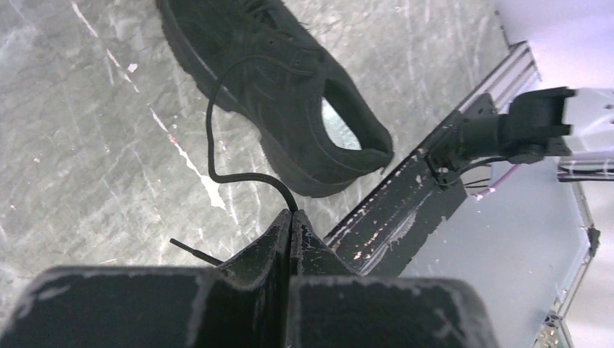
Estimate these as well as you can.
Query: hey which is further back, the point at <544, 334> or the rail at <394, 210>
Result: point at <544, 334>
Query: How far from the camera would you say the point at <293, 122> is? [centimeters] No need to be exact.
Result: 27
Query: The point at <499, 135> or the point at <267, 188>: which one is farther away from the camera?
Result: point at <499, 135>
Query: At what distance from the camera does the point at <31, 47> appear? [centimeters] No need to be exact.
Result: 24
